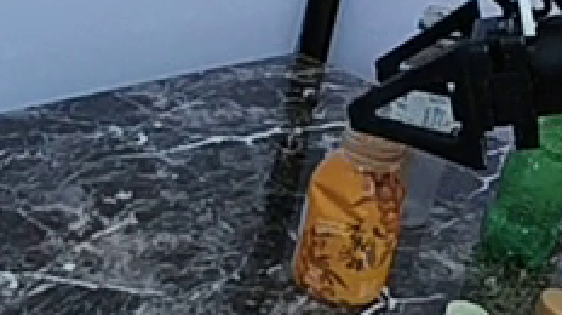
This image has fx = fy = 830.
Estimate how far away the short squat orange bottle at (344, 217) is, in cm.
50.7
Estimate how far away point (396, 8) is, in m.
1.009
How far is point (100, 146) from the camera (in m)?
0.685
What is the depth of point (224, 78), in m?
0.883
